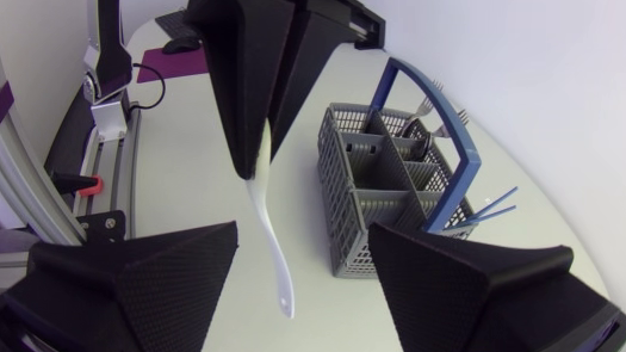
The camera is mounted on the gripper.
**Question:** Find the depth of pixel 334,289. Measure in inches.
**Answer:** Approx. 12.4 inches

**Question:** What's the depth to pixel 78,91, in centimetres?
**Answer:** Approx. 159.3 centimetres

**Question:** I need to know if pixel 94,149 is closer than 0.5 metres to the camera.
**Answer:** Yes

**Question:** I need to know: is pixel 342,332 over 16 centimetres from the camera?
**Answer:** Yes

